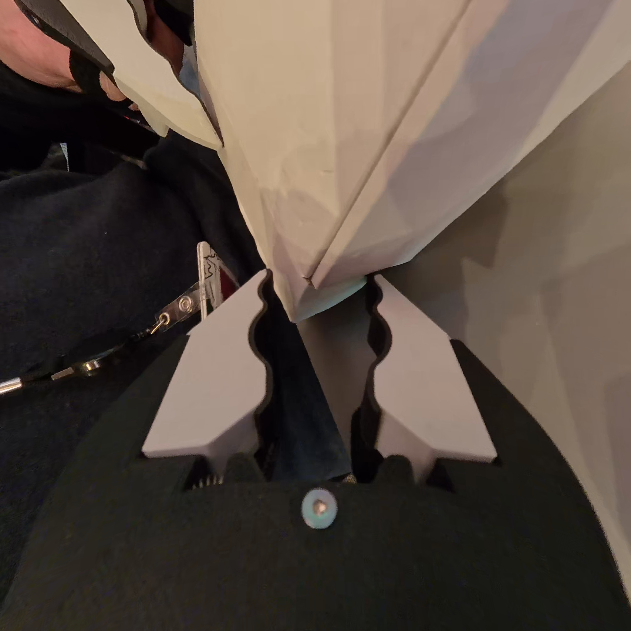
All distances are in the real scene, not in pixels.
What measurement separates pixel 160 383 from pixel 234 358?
19 millimetres

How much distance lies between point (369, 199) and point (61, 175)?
0.275m

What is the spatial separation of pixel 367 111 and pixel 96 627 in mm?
95

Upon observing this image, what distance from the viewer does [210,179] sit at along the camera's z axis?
260 millimetres

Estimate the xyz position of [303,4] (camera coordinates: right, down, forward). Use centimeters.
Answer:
(-0.3, -7.4, 6.7)

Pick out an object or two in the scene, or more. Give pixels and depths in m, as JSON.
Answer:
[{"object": "box", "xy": [282, 111], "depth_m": 0.093}, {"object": "dark garment", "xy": [78, 256], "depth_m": 0.188}]

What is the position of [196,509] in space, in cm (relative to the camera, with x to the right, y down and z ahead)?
(-2.0, 3.2, 5.1)

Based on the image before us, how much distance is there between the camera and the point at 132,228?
0.215 metres

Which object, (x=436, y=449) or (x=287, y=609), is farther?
(x=436, y=449)

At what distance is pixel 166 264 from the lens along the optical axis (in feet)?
0.703

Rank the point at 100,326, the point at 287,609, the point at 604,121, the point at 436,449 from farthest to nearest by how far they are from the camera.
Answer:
the point at 100,326
the point at 604,121
the point at 436,449
the point at 287,609

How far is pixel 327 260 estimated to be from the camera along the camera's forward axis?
0.328 feet

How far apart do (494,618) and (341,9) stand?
10.5 centimetres

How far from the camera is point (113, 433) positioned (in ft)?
0.218

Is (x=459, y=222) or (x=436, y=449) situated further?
(x=459, y=222)

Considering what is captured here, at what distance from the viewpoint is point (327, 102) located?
0.071 m

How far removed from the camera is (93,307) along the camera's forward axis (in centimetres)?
18.0

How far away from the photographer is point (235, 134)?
0.138 metres
